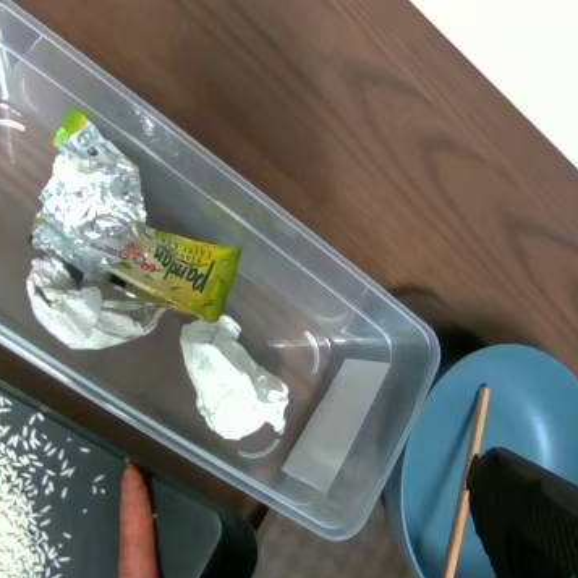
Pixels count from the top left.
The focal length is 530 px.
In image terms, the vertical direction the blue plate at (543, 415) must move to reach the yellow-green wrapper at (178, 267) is up.
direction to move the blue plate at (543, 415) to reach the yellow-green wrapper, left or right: left
